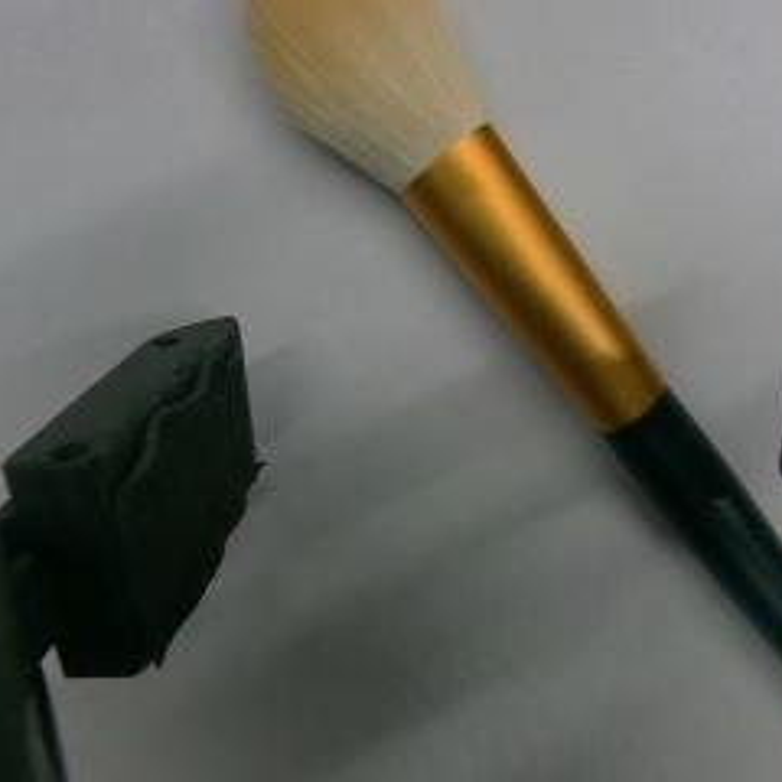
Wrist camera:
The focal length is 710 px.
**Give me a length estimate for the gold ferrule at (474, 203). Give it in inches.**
1.9 inches end to end.

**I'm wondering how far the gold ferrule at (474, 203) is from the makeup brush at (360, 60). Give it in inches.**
Close to 1.0 inches.

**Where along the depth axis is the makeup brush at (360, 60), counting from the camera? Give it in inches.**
Around 3.8 inches.

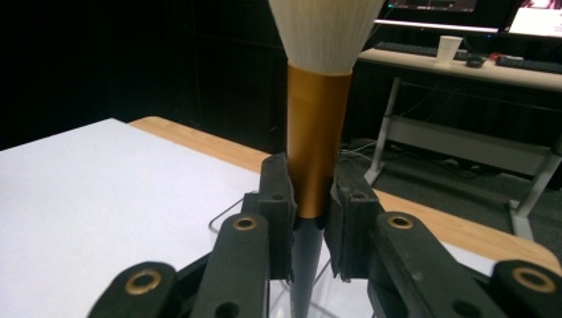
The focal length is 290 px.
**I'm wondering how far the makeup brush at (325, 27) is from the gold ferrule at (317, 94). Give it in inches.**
Close to 0.6 inches.

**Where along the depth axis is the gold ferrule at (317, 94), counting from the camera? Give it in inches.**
Around 2.8 inches.

